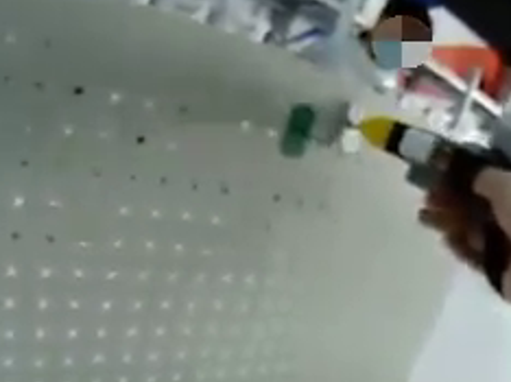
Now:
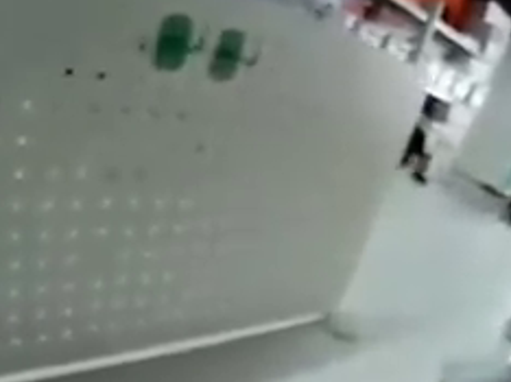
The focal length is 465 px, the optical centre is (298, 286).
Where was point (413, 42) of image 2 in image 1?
[452, 112]
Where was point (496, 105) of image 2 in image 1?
out of view
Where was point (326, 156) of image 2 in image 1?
[410, 238]
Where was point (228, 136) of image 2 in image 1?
[331, 219]
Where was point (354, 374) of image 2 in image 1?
out of view
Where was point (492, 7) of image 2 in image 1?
out of view
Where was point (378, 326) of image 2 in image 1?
out of view
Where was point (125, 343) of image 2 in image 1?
out of view
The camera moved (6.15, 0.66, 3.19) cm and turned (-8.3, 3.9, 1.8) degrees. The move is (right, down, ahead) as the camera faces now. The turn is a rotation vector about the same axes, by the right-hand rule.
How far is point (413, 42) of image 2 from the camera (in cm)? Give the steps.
In image 1: (452, 112)
Lens distortion: too large to triangulate
Estimated depth: about 340.3 cm
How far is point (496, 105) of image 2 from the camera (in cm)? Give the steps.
In image 1: out of view, so can't triangulate
Estimated depth: about 459.1 cm
